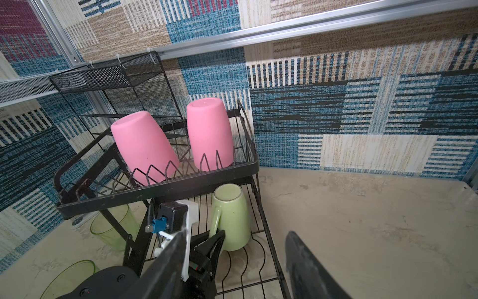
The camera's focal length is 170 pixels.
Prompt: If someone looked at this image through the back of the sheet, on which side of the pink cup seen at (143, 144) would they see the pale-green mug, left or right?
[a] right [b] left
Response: [b]

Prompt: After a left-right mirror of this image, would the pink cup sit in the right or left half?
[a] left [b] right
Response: [b]

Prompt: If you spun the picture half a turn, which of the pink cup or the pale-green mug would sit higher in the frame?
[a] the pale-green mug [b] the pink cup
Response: [a]

